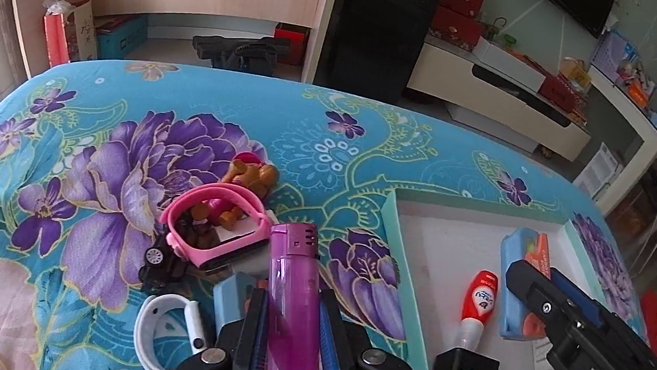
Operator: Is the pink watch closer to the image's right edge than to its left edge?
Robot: no
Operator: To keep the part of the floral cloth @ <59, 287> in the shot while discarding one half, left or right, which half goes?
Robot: right
